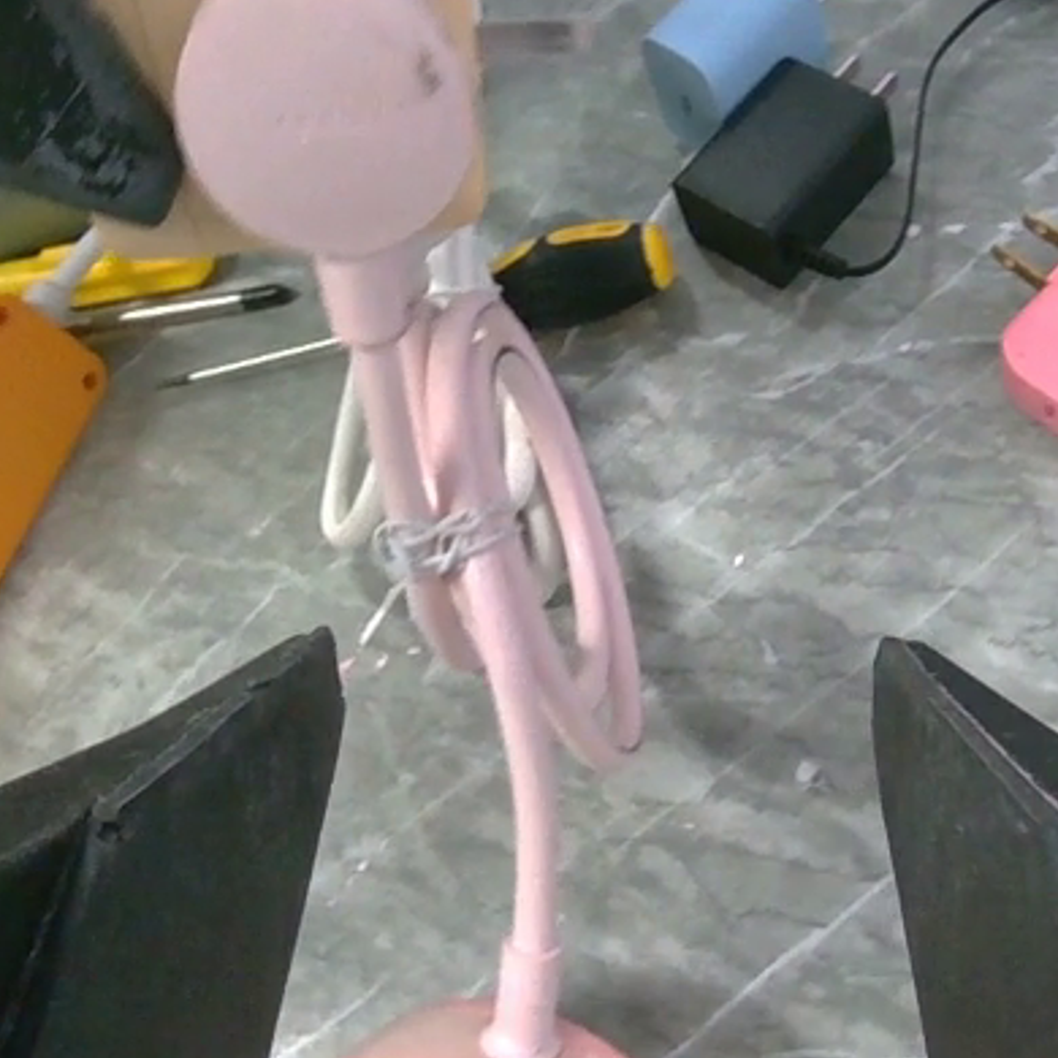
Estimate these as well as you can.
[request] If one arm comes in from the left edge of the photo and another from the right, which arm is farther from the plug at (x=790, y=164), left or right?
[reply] Left.
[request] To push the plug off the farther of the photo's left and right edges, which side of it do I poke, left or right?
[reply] Right.
